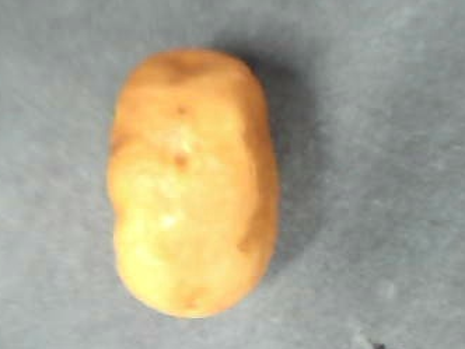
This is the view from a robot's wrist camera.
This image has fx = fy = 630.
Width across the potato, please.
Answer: about 2.3 inches
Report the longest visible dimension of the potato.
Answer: about 3.6 inches
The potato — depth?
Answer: about 7.8 inches
